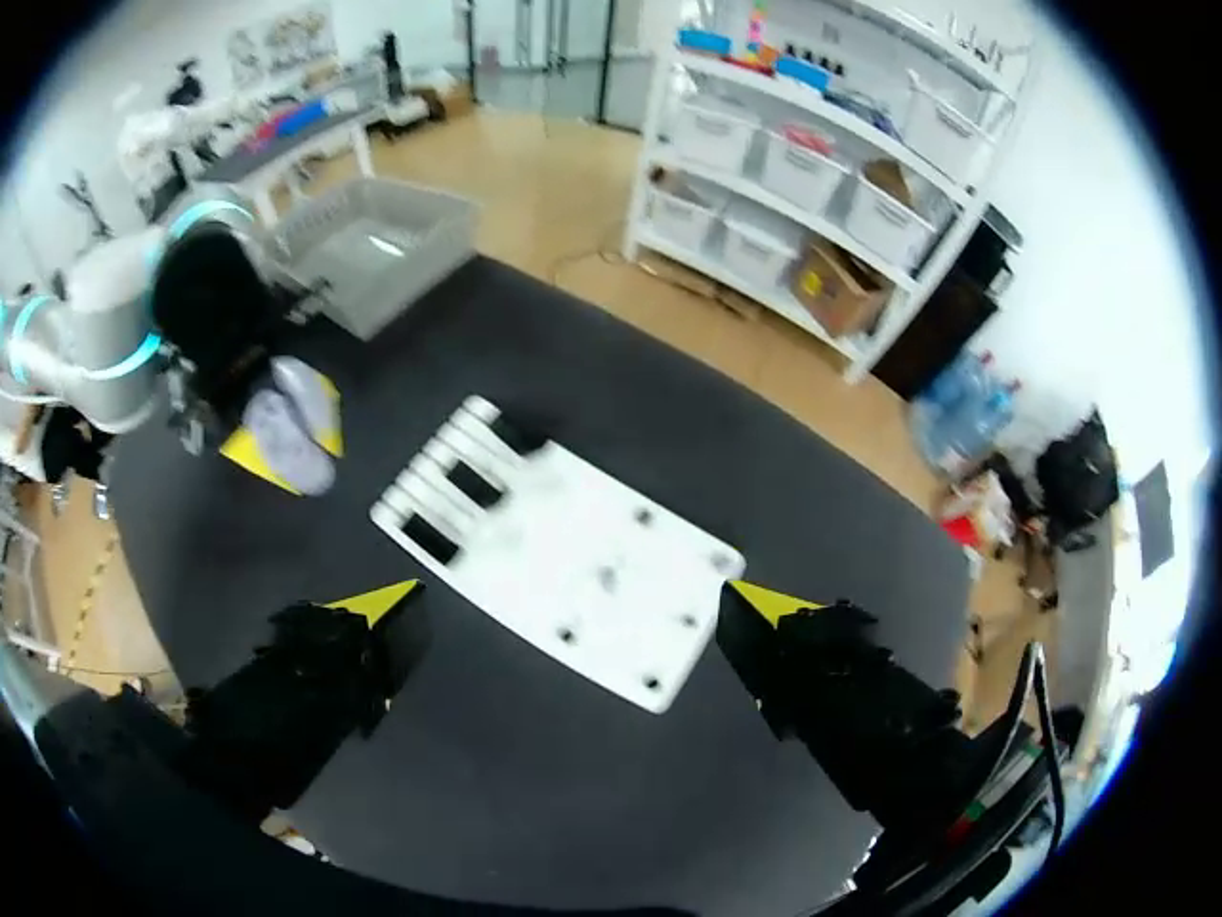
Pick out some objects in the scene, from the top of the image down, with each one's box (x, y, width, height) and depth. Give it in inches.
white storage bin: [672, 96, 88, 78], 39.3 in
white storage bin: [760, 132, 90, 82], 37.4 in
white storage bin: [846, 174, 88, 95], 34.8 in
gray plastic bin: [269, 178, 210, 162], 20.5 in
white storage bin: [649, 183, 78, 69], 54.4 in
white storage bin: [724, 201, 82, 89], 50.6 in
cardboard box: [792, 241, 100, 95], 47.2 in
white plastic board: [370, 395, 375, 318], 12.5 in

